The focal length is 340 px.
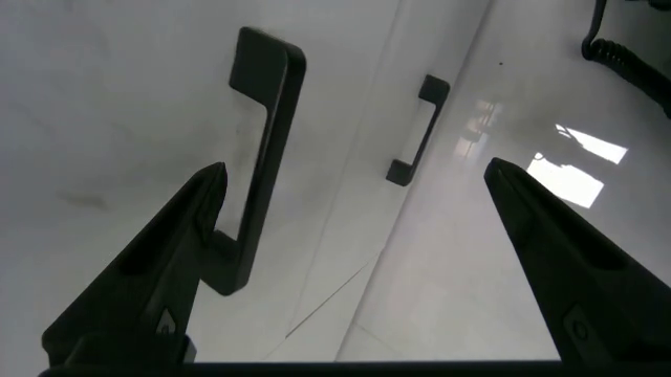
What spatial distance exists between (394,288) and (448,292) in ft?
0.29

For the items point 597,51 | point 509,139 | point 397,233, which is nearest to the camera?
point 597,51

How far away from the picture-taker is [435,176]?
19.76 inches

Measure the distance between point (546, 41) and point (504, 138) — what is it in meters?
0.12

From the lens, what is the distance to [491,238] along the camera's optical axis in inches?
18.83

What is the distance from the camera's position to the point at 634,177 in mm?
386

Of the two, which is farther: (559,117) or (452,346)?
(452,346)

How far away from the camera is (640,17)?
1.183ft

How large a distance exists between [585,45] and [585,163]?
0.439ft

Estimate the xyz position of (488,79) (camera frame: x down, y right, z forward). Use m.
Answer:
(-0.153, 0.197, 0.446)

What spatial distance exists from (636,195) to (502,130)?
0.16 meters

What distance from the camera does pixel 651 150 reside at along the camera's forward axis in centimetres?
37.5

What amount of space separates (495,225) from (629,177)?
15.5 centimetres

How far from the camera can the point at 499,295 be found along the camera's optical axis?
19.10 inches

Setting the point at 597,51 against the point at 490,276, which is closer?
the point at 597,51

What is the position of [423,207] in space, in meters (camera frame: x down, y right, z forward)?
(0.018, 0.131, 0.520)

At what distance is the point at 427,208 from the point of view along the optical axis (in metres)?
0.52

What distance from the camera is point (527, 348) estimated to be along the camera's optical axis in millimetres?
477

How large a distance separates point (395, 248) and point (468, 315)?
0.473ft

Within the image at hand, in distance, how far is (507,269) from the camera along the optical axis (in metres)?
0.47

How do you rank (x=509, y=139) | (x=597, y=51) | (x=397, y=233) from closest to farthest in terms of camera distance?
(x=597, y=51), (x=509, y=139), (x=397, y=233)

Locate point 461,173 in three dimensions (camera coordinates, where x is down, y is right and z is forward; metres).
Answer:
(-0.032, 0.176, 0.483)
